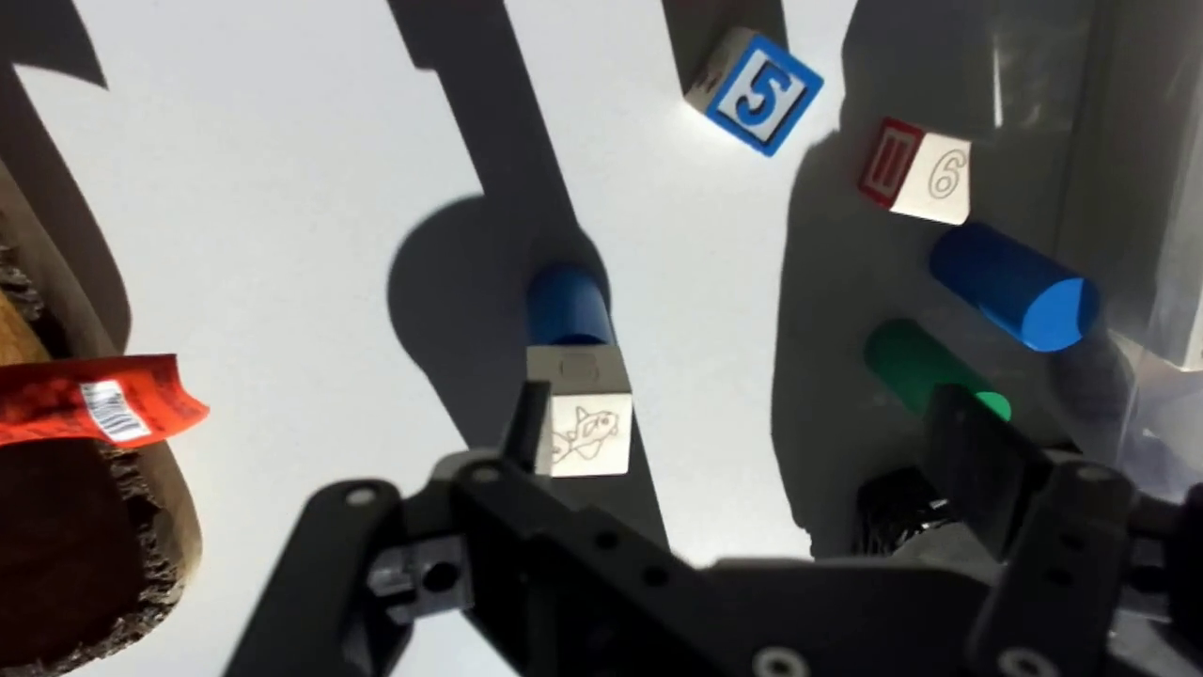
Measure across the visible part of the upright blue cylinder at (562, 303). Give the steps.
Actual size ≈ 3.0 cm
Opposite edges: (525, 305), (606, 302)
Size in pixels = √((606 - 525)² + (305 - 302)²) = 81 px
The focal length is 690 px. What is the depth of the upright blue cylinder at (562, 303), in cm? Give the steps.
Depth = focal length · actual size / size in pixels = 690 · 3.0 / 81 = 25.6 cm
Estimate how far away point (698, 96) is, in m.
0.236
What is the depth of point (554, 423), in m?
0.200
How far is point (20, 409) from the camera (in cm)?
20.3
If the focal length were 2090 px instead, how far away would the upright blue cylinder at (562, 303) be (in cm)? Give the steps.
Depth = focal length · actual size / size in pixels = 2090 · 3.0 / 81 = 77.4 cm
